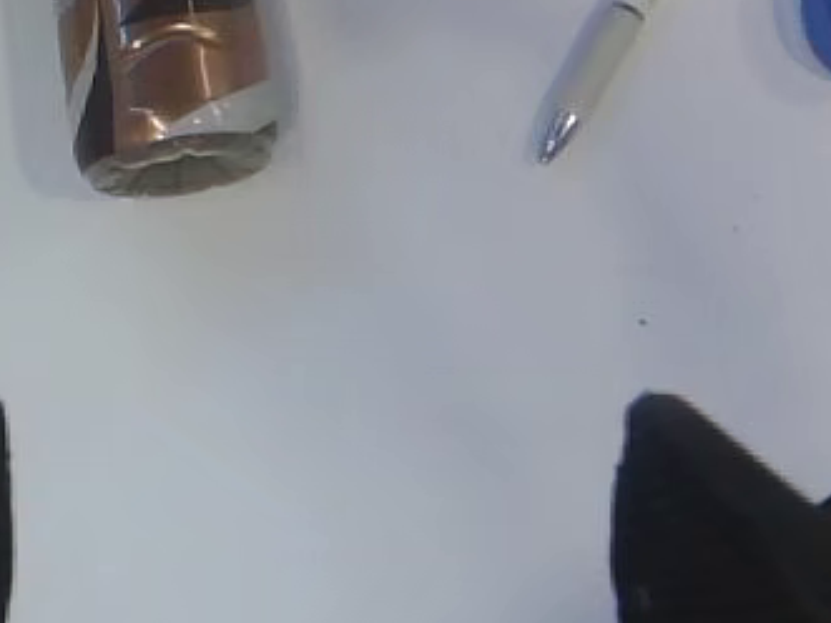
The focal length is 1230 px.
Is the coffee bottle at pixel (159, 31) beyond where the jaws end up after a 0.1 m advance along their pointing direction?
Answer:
Yes
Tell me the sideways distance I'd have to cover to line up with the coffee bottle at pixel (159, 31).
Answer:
Left: 0.039 m
